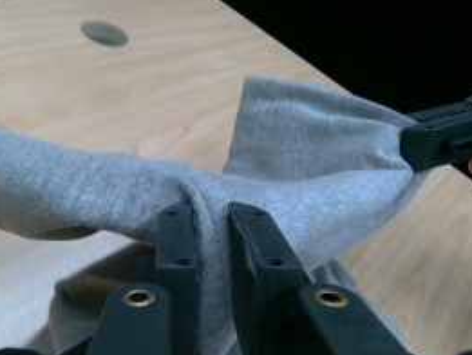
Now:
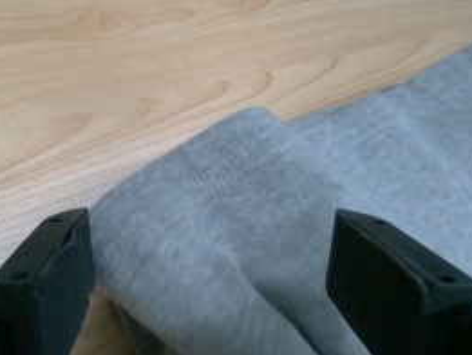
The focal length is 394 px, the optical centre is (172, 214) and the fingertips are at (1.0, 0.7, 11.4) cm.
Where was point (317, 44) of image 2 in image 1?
[171, 117]
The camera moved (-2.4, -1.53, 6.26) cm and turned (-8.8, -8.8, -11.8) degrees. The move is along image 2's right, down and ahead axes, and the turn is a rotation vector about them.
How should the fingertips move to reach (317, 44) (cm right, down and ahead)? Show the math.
Same point in image 1: (171, 117)
Lens distortion: small
Without the rotation = (171, 117) rotated by (8.8, 8.8, 11.8) degrees = (261, 56)
Shift in x = 261 - 317 = -56 px
Pixels from centre = 261 - 172 = 89 px
Depth = (focal length * move right - pixels from centre * move ahead) / shift = (394 * (-2.4) - 89 * 6.26) / (-56) = (-945.6 - 557.14) / (-56) = -1502.74 / (-56) = 26.8 cm
Right of the camera = (x - centre x) * depth / focal length = (317 - 172) * 26.8 / 394 = 9.9 cm
Down from the camera = (y - centre y) * depth / focal length = (44 - 214) * 26.8 / 394 = -11.6 cm
From the fingertips = (right, down, depth) - fingertips = (9.9, -11.6, 26.8) - (1.0, 0.7, 11.4) = (8.9, -12.3, 15.4) cm
Between the fingers? no
